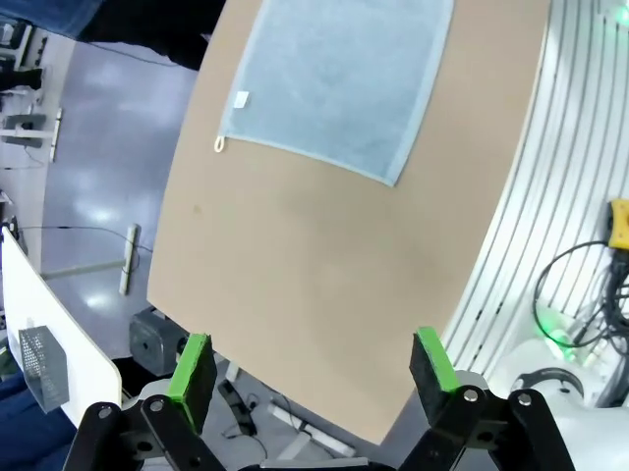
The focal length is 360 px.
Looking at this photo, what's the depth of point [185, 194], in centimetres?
Roughly 68.3 cm.
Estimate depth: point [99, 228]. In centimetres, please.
Roughly 226.2 cm.
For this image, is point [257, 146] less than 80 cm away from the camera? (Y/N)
Y.
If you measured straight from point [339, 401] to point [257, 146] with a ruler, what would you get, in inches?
Roughly 18.4 in.
